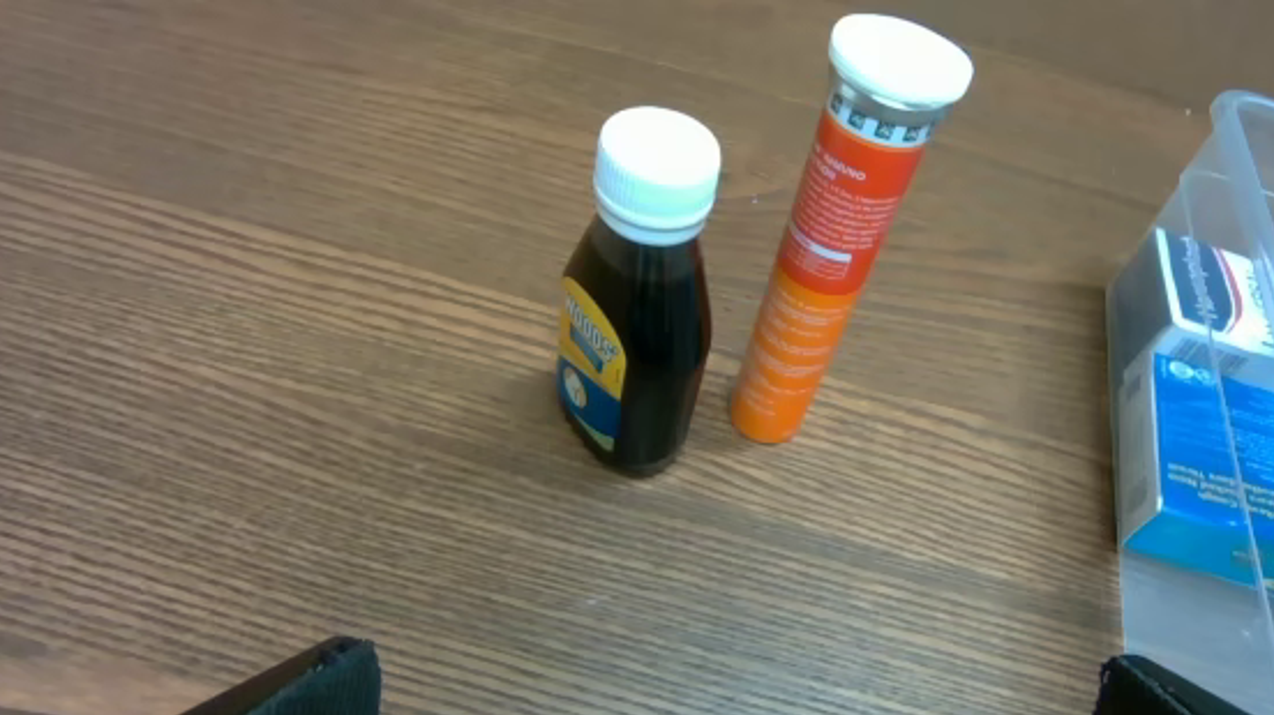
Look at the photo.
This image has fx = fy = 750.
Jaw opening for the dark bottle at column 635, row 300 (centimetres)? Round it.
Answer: 4 cm
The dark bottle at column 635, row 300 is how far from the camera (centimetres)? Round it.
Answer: 20 cm
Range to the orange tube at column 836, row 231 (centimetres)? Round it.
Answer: 20 cm
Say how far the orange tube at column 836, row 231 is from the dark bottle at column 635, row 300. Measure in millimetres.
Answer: 56 mm
